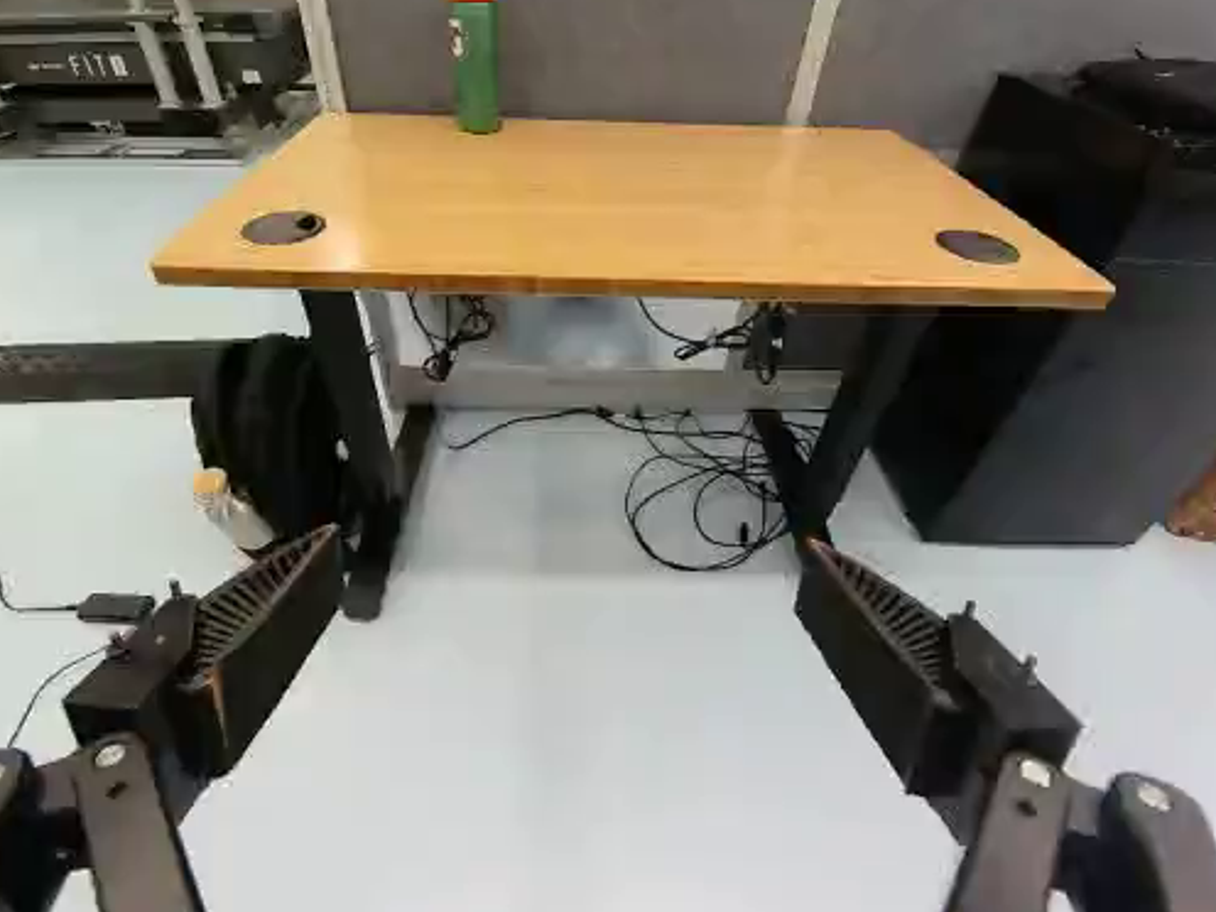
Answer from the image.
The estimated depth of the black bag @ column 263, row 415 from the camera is 37.1 inches.
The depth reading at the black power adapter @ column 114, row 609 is 41.5 inches.
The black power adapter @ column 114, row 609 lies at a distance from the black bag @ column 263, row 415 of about 19.6 inches.
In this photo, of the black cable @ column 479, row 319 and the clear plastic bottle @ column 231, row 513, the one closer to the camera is the clear plastic bottle.
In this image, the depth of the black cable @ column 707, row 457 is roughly 55.2 inches.
